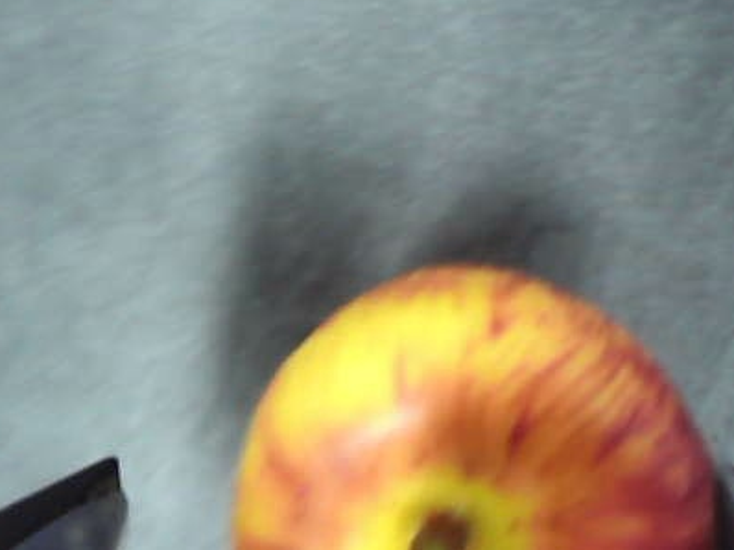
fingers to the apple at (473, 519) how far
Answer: About 27 millimetres.
